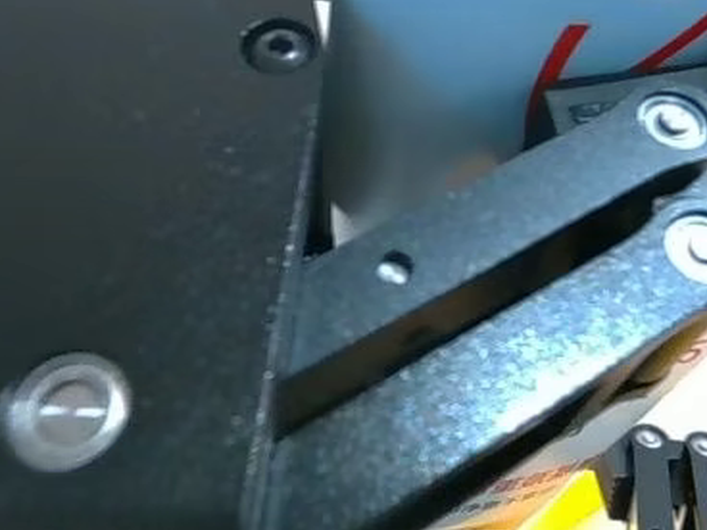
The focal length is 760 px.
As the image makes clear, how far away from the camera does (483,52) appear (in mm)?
62

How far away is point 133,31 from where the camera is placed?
0.060 metres

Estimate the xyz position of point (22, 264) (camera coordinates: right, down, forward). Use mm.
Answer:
(-23, 0, 53)

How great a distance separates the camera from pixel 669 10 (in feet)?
0.197

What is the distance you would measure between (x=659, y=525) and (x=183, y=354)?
93mm

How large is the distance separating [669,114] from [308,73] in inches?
1.08

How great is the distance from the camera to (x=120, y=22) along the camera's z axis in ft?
0.199

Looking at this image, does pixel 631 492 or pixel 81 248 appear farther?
pixel 631 492

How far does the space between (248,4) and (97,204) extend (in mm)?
21

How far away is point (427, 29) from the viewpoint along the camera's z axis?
0.200 feet

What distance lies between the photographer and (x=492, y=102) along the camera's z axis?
66 millimetres

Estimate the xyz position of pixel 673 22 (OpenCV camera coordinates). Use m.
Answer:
(0.027, -0.020, 0.061)

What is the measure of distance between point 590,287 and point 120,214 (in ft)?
0.111

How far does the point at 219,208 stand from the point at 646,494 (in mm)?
95

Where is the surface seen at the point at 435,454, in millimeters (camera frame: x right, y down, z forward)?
(5, 12, 46)

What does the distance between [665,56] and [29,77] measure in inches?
2.07

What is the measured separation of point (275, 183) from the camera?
57mm

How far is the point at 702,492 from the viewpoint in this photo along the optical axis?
0.396 ft

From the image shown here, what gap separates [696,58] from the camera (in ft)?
0.211

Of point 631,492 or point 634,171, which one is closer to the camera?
point 634,171

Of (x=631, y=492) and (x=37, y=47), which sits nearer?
(x=37, y=47)
